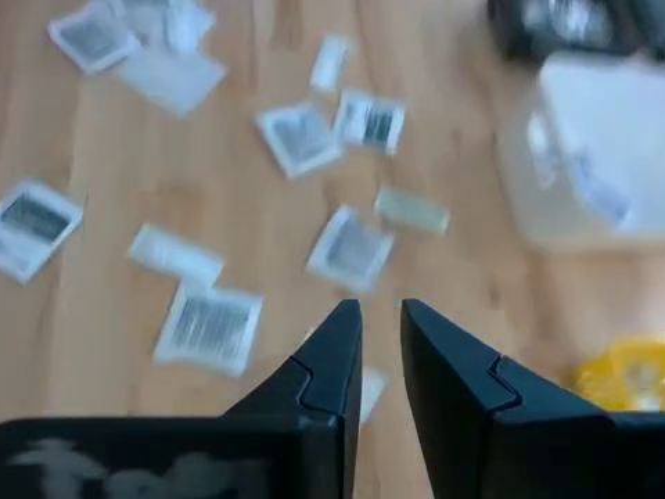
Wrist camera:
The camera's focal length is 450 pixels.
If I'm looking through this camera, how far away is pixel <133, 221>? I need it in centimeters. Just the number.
30.9
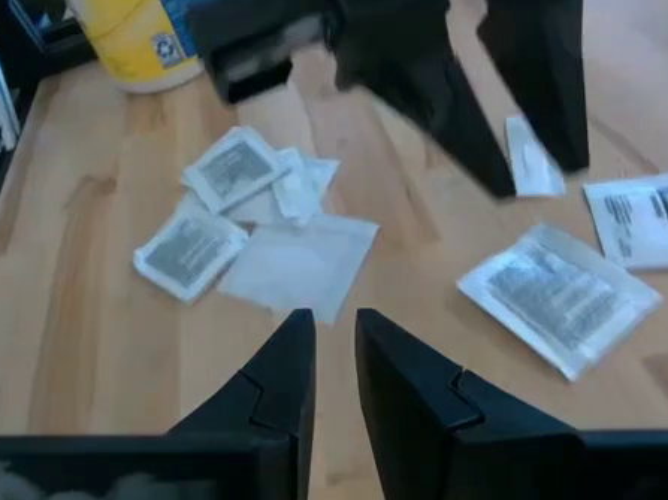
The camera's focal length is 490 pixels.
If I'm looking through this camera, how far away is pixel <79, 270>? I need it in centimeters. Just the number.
27.0
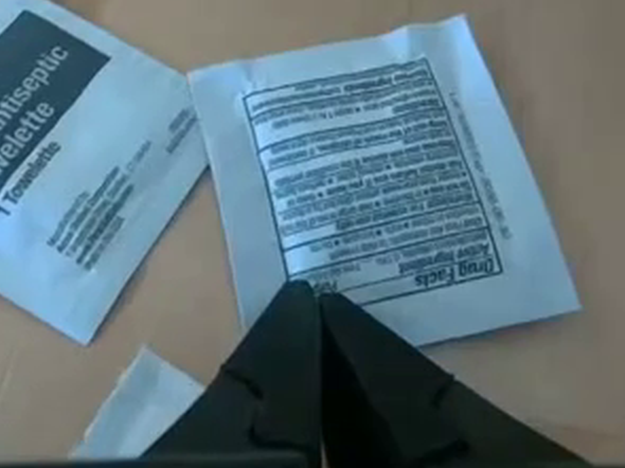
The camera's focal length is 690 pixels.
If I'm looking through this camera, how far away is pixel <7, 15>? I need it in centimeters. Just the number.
12.5
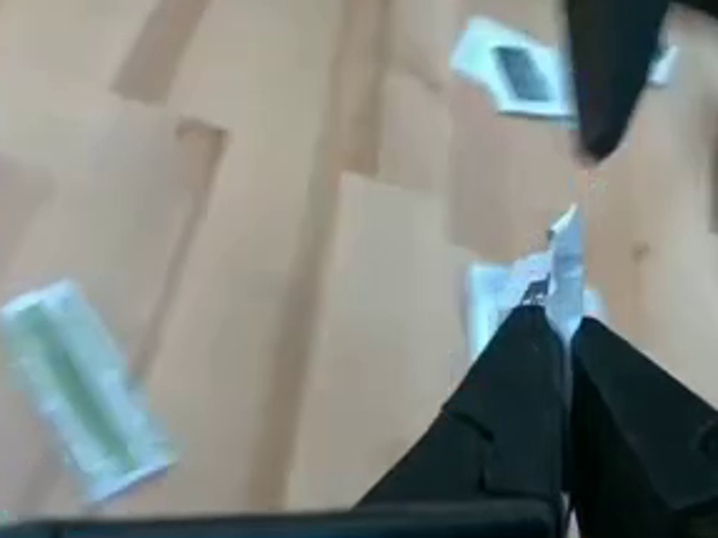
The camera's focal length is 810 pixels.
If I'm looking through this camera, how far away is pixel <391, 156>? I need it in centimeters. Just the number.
32.7
